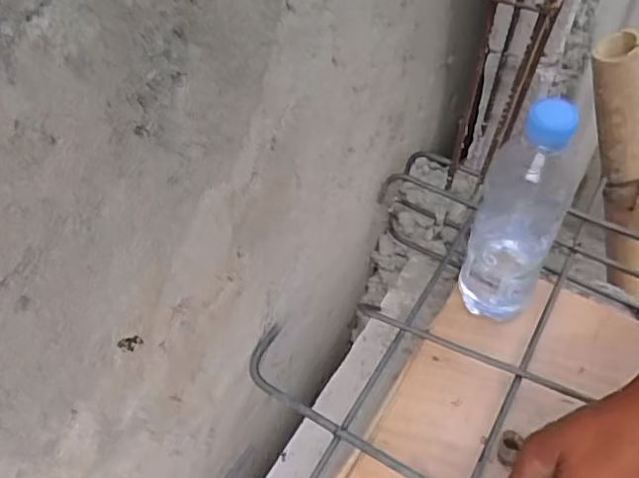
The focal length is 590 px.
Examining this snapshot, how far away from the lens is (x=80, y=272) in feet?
0.966

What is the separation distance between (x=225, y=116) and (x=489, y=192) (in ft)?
0.804

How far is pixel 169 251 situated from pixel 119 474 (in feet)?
0.542

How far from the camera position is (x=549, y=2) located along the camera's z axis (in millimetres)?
455

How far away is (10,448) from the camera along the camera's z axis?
0.297 m

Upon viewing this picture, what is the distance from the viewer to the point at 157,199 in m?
0.329

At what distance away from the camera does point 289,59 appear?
1.294 ft

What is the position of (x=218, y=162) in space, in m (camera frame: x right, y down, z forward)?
(-0.063, -0.048, 0.367)

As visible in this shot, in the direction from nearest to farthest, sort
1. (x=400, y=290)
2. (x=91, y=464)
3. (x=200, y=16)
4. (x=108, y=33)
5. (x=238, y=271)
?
1. (x=108, y=33)
2. (x=200, y=16)
3. (x=91, y=464)
4. (x=238, y=271)
5. (x=400, y=290)

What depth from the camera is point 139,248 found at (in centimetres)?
33.1

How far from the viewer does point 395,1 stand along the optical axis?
20.48 inches

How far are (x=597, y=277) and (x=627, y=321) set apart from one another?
13.8 cm

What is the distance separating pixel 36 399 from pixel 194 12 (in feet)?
0.698

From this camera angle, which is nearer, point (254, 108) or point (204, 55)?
point (204, 55)

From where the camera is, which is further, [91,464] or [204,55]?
[91,464]

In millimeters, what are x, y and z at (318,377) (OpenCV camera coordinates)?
(-2, 182, 770)

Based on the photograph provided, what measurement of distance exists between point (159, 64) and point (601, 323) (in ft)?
1.555

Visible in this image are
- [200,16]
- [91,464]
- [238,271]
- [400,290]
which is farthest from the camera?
[400,290]

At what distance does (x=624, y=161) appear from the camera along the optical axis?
2.198 feet

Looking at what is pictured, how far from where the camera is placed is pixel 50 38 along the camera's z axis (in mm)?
231

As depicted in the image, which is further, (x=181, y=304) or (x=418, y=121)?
(x=418, y=121)

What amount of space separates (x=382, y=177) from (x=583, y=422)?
1.210 feet

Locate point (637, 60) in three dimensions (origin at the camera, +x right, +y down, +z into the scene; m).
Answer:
(0.313, -0.176, 0.579)
